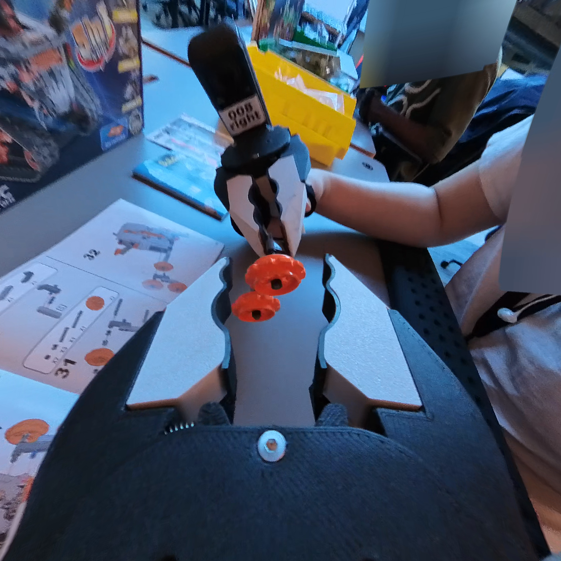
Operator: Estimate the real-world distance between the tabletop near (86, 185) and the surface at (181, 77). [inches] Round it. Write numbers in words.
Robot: Eighteen inches
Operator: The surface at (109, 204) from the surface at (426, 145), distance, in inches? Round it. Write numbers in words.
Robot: Forty-one inches
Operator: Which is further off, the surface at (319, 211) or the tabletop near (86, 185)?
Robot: The surface at (319, 211)
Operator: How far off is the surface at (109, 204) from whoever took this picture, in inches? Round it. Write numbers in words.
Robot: Ten inches
